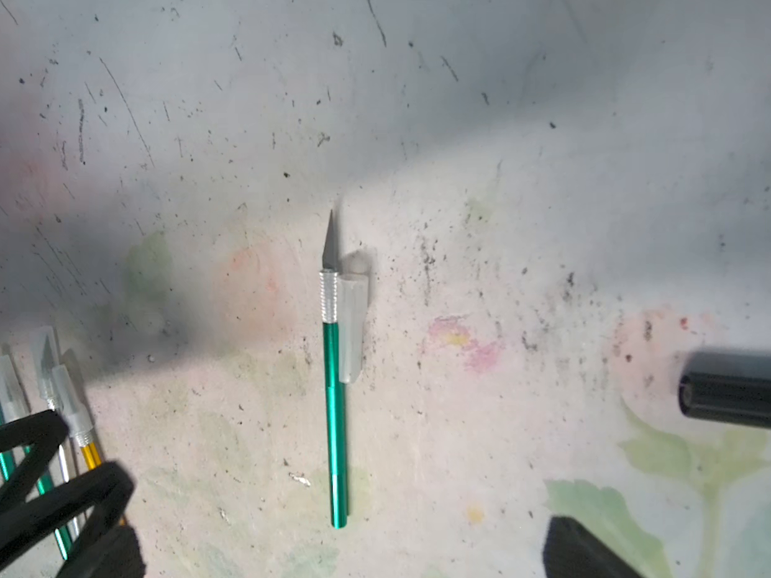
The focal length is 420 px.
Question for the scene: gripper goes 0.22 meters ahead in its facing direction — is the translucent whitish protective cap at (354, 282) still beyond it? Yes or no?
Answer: no
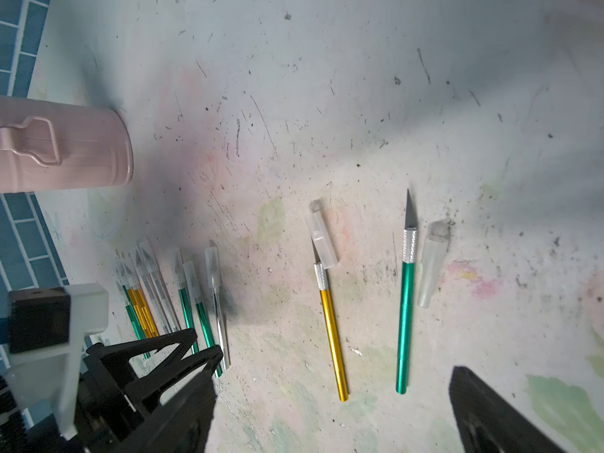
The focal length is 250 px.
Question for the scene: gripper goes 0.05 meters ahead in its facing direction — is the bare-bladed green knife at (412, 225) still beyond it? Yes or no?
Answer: yes
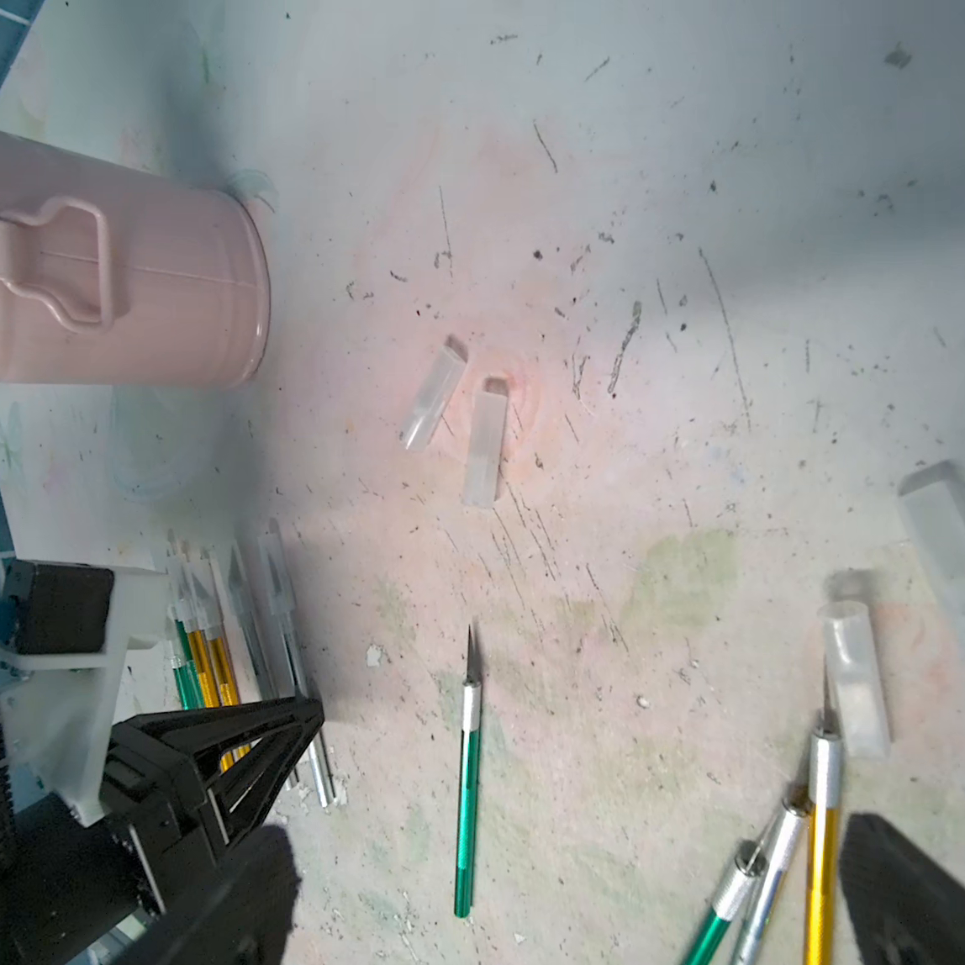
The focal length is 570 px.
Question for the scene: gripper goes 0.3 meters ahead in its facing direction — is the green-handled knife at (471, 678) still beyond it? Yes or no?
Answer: no
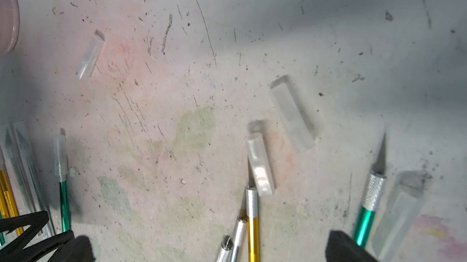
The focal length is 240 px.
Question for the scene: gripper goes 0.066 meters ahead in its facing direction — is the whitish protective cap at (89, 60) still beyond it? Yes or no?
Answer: yes
